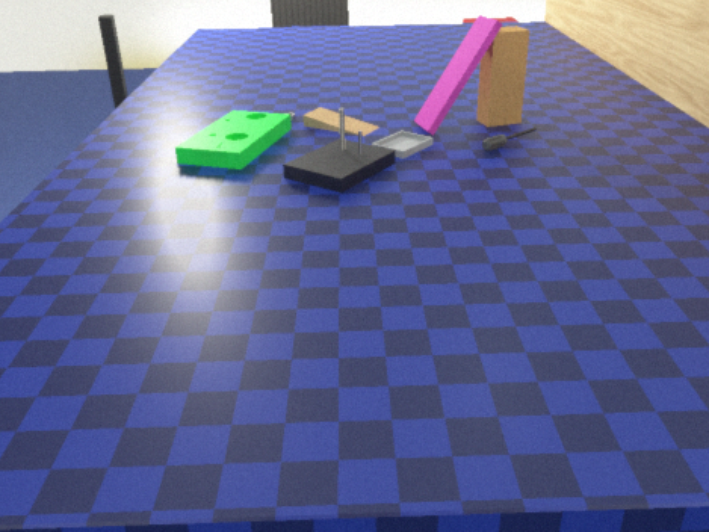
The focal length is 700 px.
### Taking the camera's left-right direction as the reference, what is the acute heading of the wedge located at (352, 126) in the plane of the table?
~31 degrees

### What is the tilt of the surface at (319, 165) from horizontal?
~2 degrees

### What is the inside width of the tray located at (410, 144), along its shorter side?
~5.7 centimeters

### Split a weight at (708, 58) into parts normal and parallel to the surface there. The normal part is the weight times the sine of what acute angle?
~0 degrees

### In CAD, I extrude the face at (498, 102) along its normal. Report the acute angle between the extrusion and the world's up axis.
~90 degrees

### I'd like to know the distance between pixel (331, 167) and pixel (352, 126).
~24.5 centimeters

